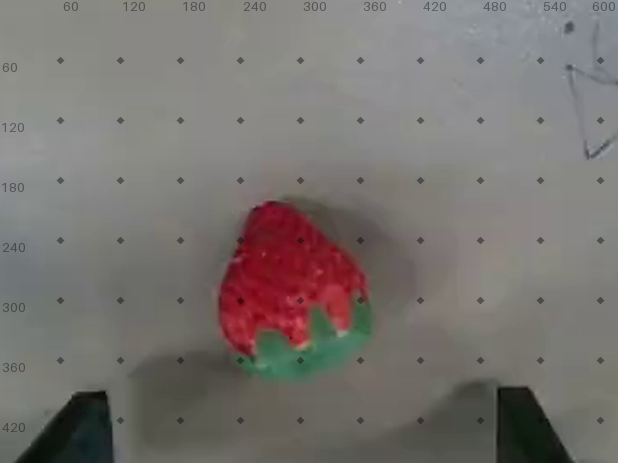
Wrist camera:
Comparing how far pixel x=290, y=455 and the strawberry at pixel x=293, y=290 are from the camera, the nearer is the strawberry at pixel x=293, y=290.
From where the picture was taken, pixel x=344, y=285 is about 137 mm away.
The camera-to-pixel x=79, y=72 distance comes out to 149 mm.
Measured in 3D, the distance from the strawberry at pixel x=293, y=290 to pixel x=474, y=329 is 46 mm.
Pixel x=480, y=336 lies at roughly 153 mm from the camera.
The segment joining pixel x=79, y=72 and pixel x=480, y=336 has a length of 110 mm.
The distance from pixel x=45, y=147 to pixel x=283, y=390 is 78 mm.
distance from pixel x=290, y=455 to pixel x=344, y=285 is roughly 50 mm
